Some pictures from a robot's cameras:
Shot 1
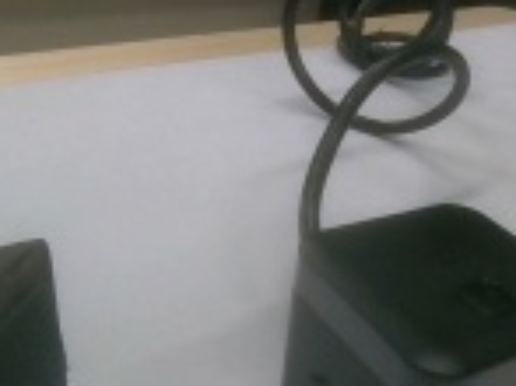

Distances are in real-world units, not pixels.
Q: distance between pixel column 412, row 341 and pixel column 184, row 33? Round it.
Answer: Straight line: 169 cm.
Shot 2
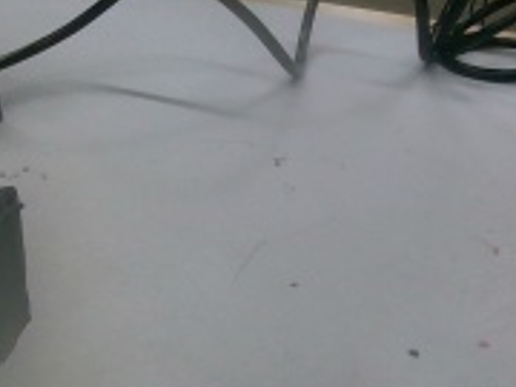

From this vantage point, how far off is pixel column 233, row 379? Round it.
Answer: The depth is 18 cm.
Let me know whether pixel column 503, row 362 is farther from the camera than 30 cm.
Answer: No
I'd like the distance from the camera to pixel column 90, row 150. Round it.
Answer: That's 30 cm.
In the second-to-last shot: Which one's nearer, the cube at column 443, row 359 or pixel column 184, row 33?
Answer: Looks like the cube at column 443, row 359.
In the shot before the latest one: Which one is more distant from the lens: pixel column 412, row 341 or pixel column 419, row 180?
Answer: It would be pixel column 419, row 180.
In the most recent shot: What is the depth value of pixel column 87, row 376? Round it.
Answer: 18 cm or so.
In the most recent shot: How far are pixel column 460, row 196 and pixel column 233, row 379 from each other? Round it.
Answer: 13 cm or so.
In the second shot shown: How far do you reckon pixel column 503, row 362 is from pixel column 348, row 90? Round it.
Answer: I'd say 21 cm.
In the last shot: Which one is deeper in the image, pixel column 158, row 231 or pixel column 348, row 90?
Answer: Pixel column 348, row 90 is deeper.
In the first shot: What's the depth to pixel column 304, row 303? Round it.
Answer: Around 18 cm.
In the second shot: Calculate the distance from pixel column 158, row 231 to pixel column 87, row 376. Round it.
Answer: 7 cm
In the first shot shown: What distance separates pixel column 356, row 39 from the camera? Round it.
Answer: Around 48 cm.
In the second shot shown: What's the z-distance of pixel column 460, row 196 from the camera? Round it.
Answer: 26 cm, roughly.
